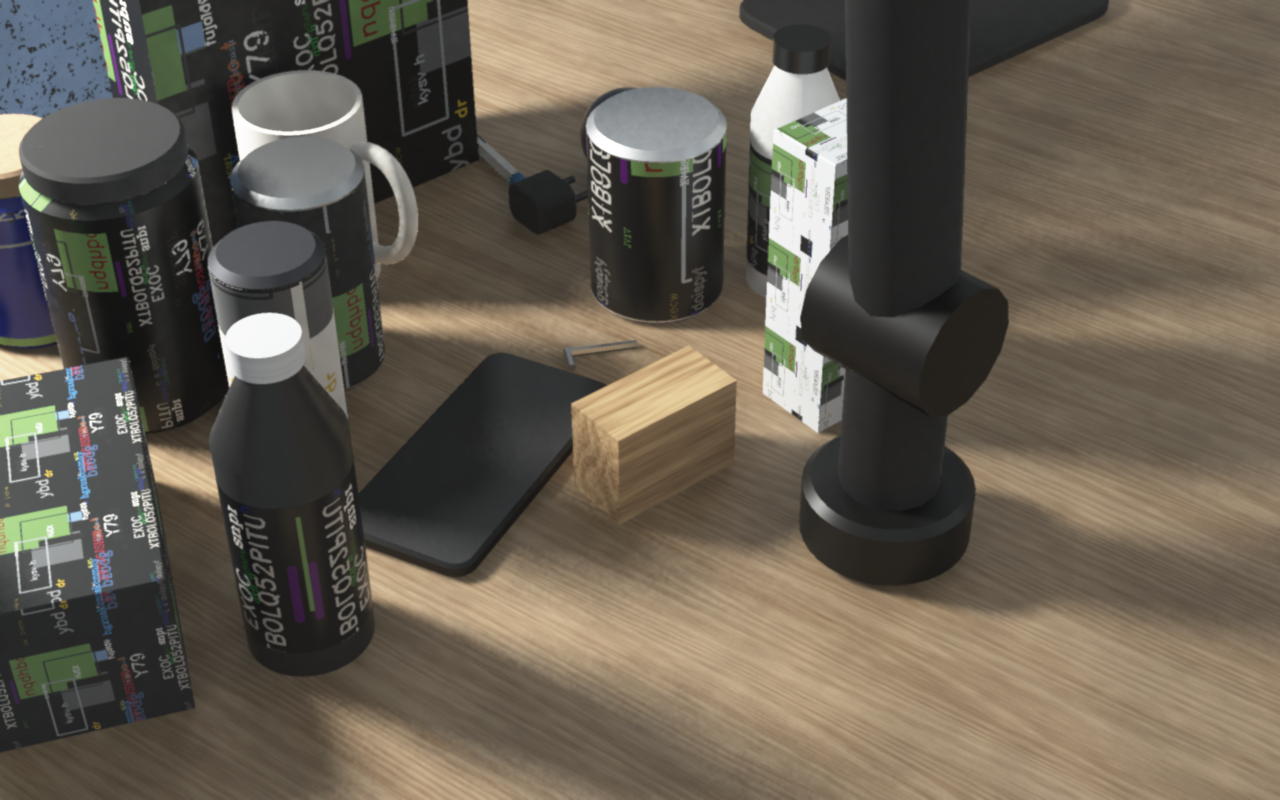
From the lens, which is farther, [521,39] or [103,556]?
[521,39]

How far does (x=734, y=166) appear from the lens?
1.177 meters

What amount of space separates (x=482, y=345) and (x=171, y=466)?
0.179 metres

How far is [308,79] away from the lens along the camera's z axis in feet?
3.447

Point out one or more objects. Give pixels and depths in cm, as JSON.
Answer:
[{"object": "hex key", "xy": [595, 350], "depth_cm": 102.7}, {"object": "plug", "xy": [544, 201], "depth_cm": 110.5}]

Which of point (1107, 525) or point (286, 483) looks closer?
point (286, 483)

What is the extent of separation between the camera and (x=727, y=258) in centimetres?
109.9

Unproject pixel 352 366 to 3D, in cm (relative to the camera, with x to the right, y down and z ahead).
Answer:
(-14.9, -1.7, 99.4)

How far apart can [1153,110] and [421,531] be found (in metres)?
0.591

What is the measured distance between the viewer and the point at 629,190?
99.5 cm

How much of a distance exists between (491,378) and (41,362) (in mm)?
245

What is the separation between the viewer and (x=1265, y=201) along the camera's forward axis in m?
1.142

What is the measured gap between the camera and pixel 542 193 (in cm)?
110.7

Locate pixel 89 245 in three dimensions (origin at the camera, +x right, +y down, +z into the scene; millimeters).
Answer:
(-259, -73, 900)

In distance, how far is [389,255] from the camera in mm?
1049

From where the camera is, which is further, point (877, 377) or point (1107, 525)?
point (1107, 525)

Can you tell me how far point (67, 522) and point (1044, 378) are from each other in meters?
0.500

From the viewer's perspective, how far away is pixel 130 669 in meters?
0.806
